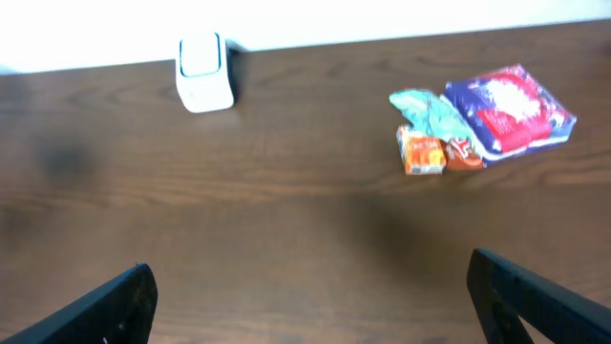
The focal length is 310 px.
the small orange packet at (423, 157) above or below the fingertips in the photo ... above
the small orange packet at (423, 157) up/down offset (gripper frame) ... down by 0.089 metres
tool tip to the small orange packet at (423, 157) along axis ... 0.326 metres
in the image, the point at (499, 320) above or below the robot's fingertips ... below
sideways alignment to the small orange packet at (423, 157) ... right by 0.164 metres
